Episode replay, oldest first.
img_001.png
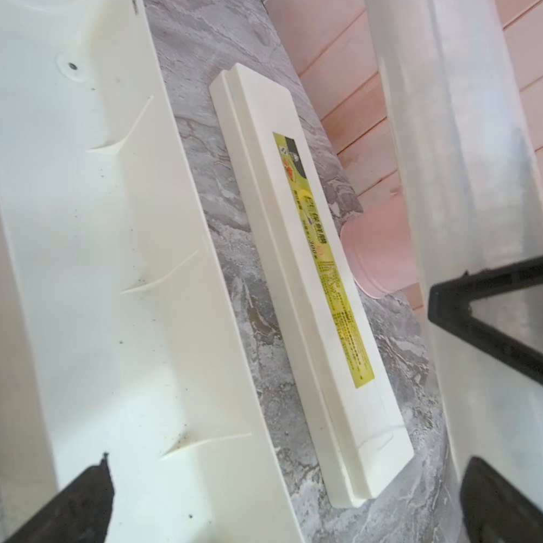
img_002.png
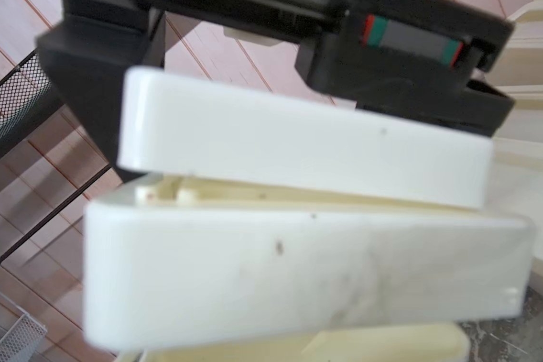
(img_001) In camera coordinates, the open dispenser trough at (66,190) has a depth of 199 mm.
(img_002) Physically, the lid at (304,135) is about 67 mm in length.
